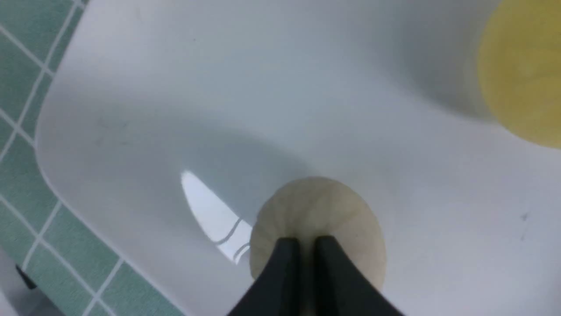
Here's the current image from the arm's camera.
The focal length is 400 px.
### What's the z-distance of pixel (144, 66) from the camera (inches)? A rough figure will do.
8

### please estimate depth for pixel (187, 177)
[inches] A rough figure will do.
8

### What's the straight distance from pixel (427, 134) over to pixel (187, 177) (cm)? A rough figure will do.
11

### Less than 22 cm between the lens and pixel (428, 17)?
yes

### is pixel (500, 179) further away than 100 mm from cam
yes

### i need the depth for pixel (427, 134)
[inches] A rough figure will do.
6

